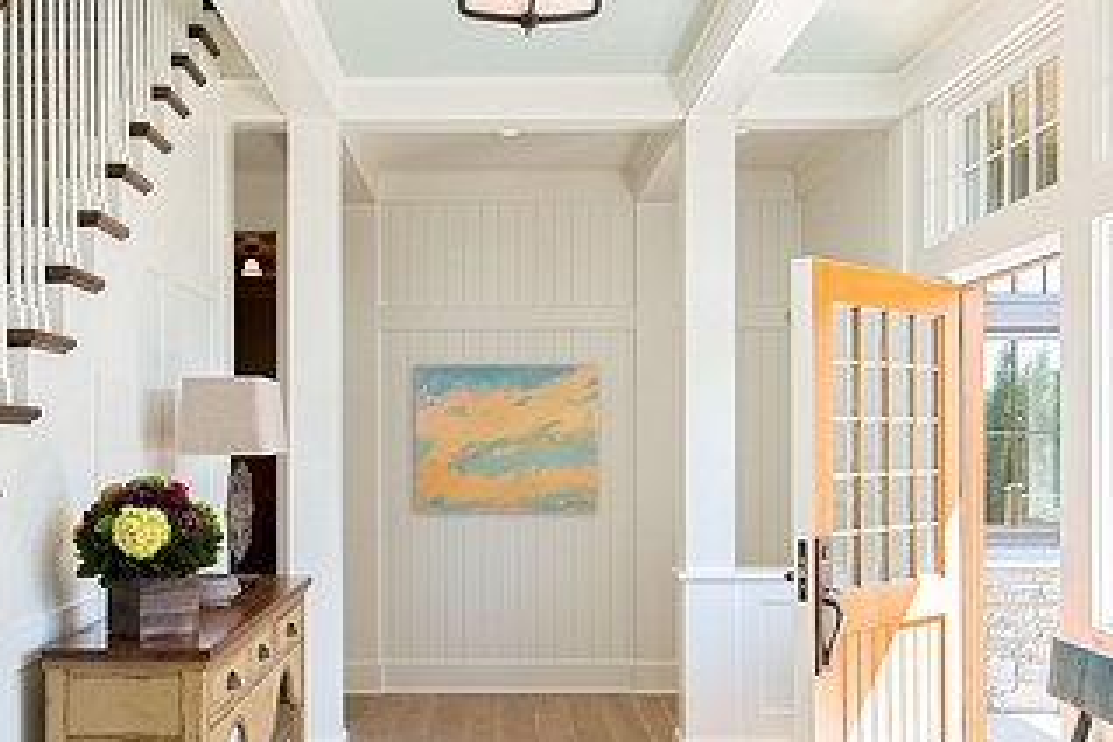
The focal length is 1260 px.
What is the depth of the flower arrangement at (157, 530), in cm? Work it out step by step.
Endpoints: (71, 530), (224, 530)
True size ≈ 39.8 cm
Size in pixels = 224 − 71 = 153 px
Distance = focal length × true size / size in pixels = 1260 × 39.8 / 153 = 327.8 cm
